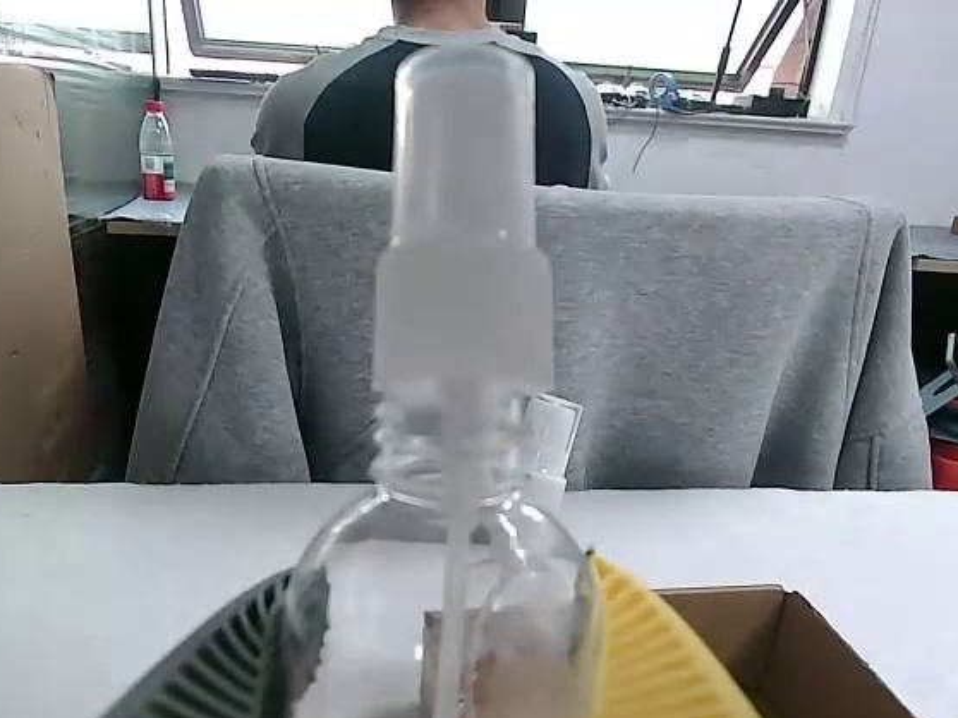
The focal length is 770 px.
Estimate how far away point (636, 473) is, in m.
0.51
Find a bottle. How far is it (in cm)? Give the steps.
Location: (157, 145)
Endpoints: (152, 100), (160, 199)
Size in pixels = sqrt((160 - 152)^2 + (199 - 100)^2) = 99 px
Real size ≈ 16.7 cm
Distance from the camera = focal length * real size / size in pixels = 770 * 16.7 / 99 = 129.9 cm
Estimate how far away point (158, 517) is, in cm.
43.3
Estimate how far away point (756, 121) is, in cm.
166.2
